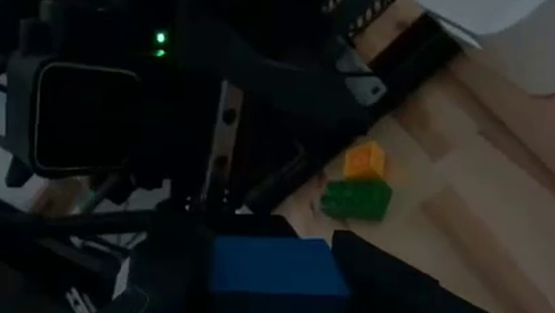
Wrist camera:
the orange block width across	3.6 cm.
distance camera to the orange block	41.0 cm.
